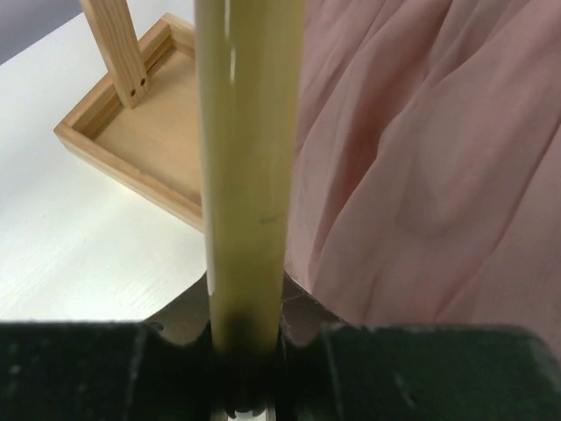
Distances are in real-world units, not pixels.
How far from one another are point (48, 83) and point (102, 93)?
11.7cm

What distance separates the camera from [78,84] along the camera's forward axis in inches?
20.46

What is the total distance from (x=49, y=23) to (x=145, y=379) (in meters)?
0.700

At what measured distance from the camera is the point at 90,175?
47.6 cm

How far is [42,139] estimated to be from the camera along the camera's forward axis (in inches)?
18.98

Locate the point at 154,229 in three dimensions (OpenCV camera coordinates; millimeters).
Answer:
(-159, 24, 466)

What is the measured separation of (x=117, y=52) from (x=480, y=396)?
487mm

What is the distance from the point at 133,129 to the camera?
1.646ft

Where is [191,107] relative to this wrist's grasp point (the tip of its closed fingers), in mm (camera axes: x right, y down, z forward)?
(-113, -163, 380)

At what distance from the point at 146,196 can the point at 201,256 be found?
0.103 metres

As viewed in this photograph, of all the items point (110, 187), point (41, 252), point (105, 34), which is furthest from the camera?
point (110, 187)

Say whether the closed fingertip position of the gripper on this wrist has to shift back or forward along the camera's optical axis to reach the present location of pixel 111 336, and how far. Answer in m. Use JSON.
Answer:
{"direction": "back", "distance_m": 0.116}

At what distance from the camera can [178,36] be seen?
1.751 ft

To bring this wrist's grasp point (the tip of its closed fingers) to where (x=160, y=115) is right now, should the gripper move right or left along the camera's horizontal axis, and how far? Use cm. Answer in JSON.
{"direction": "left", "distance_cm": 15.3}

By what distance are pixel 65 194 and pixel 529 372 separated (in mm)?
523

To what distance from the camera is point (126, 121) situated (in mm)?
504

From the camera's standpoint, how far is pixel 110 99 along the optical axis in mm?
485

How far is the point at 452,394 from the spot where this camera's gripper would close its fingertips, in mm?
120

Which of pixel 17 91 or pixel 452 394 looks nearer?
pixel 452 394

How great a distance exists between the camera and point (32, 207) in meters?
0.449

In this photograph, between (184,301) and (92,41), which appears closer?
(184,301)

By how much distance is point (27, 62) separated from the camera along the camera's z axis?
0.519 m

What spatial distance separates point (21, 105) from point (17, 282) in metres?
0.248

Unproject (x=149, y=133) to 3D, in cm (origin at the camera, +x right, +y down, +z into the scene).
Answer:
(-17.9, -10.5, 50.4)

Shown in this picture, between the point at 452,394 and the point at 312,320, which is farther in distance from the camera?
the point at 312,320

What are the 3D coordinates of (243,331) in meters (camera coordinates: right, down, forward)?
(-0.007, 0.023, 0.070)

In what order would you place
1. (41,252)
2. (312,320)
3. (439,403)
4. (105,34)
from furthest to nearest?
(41,252) → (105,34) → (312,320) → (439,403)
